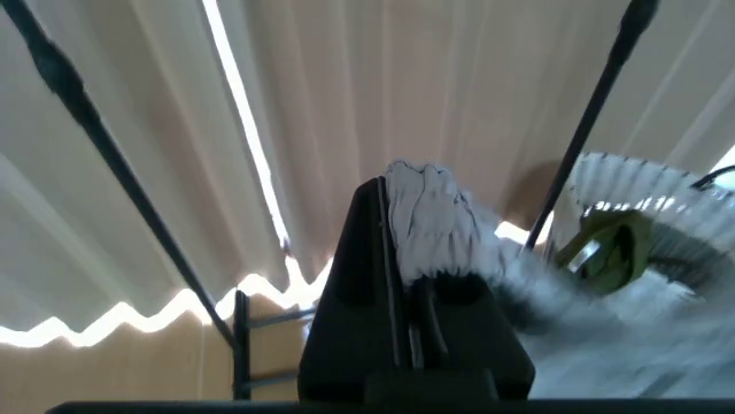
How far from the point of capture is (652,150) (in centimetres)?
105.9

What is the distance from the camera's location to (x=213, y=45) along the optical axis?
632mm

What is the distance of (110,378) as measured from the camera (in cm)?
100.4

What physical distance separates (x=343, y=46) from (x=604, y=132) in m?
0.730

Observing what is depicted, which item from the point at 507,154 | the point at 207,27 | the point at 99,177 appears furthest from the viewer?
the point at 507,154

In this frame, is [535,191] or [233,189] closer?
[233,189]

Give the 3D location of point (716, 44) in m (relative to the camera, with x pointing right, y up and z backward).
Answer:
(0.793, 0.364, -0.836)

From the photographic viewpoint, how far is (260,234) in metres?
0.976

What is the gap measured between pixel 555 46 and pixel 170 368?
4.010ft

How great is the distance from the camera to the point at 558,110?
0.879 m

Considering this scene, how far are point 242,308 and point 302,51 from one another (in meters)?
0.752

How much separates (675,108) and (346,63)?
87.6cm

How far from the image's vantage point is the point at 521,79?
0.800m

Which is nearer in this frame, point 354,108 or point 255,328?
point 354,108

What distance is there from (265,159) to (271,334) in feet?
1.749

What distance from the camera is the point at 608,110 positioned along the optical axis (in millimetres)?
914

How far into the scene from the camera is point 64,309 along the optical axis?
1.011 m

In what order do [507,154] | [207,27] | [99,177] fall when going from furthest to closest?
[507,154] → [99,177] → [207,27]

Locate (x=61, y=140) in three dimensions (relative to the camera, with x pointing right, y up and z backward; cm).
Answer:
(-55.5, 12.2, -69.0)

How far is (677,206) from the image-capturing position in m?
0.820

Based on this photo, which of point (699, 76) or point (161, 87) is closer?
point (161, 87)

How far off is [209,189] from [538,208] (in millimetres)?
911

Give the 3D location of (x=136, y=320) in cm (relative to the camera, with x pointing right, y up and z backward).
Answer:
(-66.7, -33.4, -110.2)
